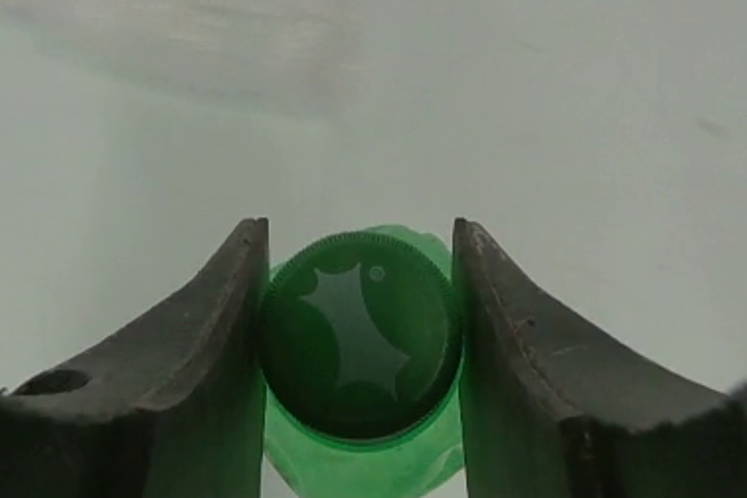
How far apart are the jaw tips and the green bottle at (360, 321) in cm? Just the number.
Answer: 3.9
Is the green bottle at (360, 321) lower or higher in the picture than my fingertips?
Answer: lower
